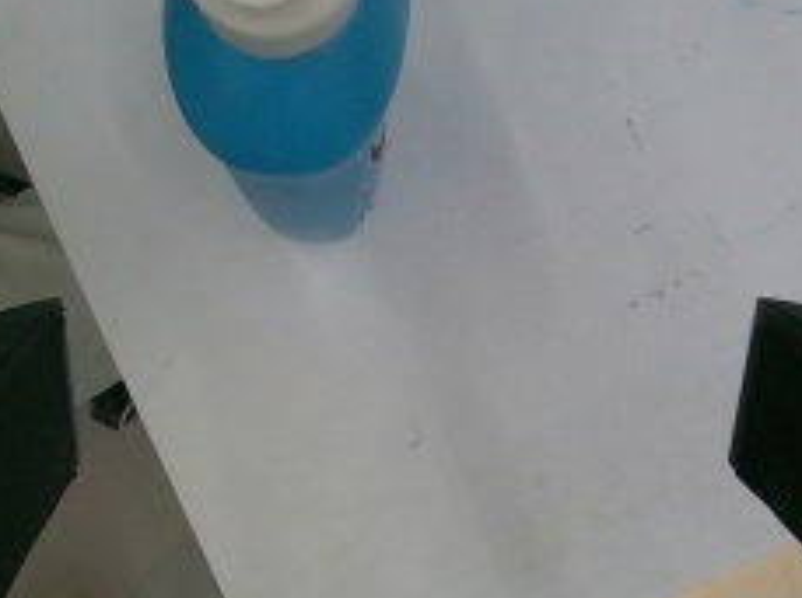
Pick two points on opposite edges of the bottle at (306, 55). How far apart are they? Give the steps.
Real span ≈ 4.9 cm
Endpoints: (166, 55), (401, 55)
Span in the image = 401 − 166 = 235 px
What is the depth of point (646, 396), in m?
0.312
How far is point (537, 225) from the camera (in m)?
0.315
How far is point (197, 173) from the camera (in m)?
0.321
